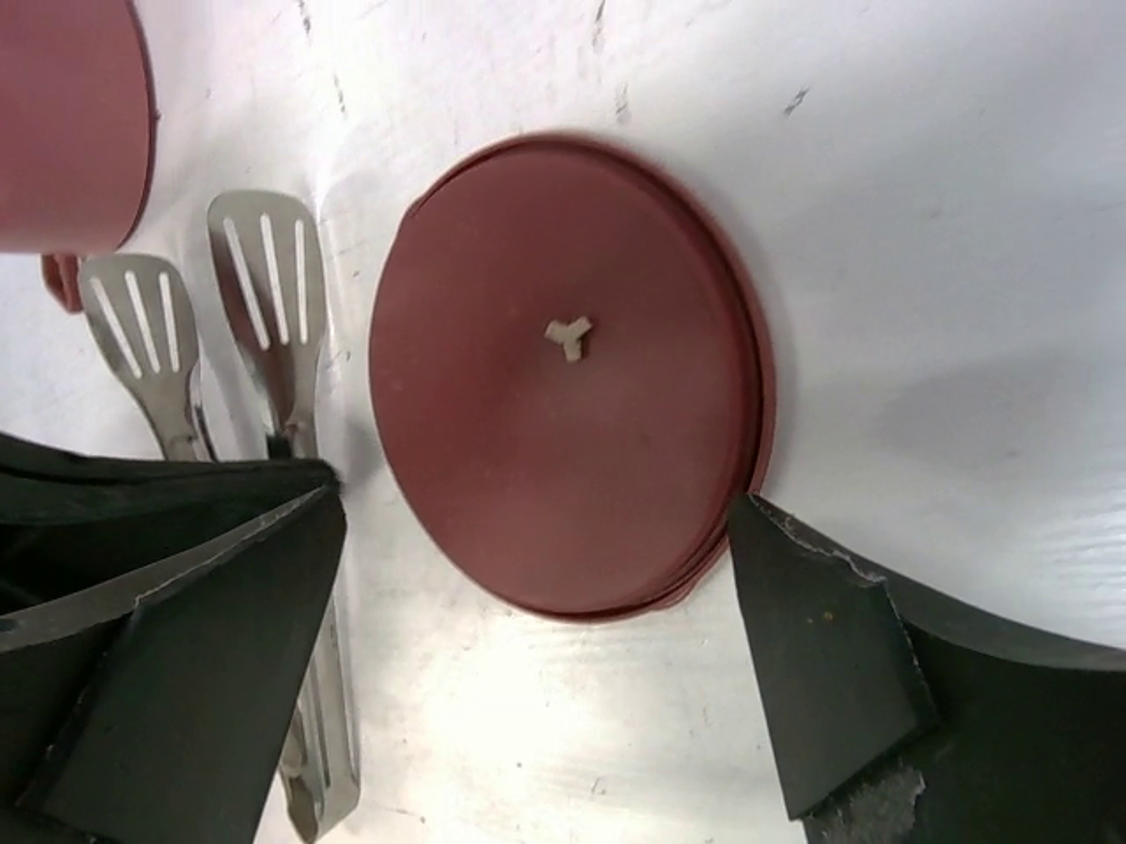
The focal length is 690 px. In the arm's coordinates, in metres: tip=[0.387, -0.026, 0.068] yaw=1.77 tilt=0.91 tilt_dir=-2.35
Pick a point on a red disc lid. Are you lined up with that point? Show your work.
Red disc lid: pixel (572, 378)
Going straight down, the gripper lands at: (632, 473)
Gap right in the image ≈ -0.019 m
Gap up in the image ≈ 0.024 m
Image right, in the arm's axes = (cos(yaw), sin(yaw)) = (cos(1.77), sin(1.77)) = (-0.198, 0.980)
Image up, in the arm's axes = (-sin(yaw), cos(yaw)) = (-0.980, -0.198)
Move = gap right * image right + gap up * image up = -0.019 * (-0.198, 0.980) + 0.024 * (-0.980, -0.198) = (-0.020, -0.023) m
Goal = tip + move = (0.387, -0.026) + (-0.020, -0.023) = (0.367, -0.049) m
Length of the move = sqrt((-0.020)^2 + (-0.023)^2) = 0.030 m
Lined up (within 0.02 m)? 0.030 >= 0.02, so no
